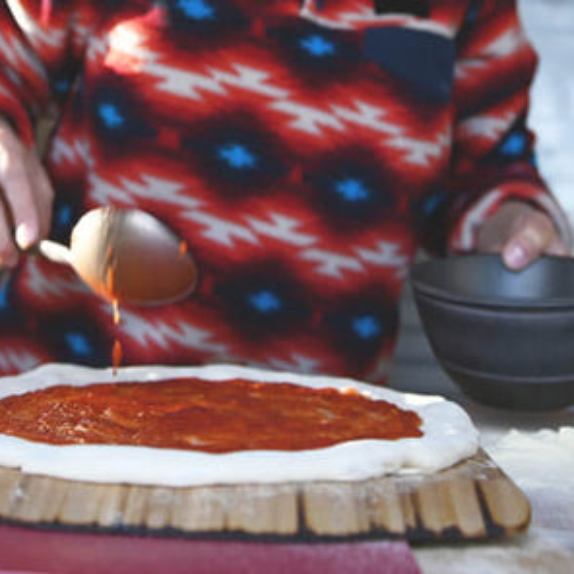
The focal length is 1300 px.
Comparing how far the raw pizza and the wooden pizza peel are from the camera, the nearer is the wooden pizza peel.
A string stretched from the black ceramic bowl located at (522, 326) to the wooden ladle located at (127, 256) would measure 24.6 cm.
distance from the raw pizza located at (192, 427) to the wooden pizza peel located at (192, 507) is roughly 10.9 cm
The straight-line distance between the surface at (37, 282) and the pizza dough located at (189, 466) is 36.8 cm.
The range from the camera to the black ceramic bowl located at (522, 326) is 78.1 cm.
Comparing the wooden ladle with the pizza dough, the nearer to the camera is the pizza dough.
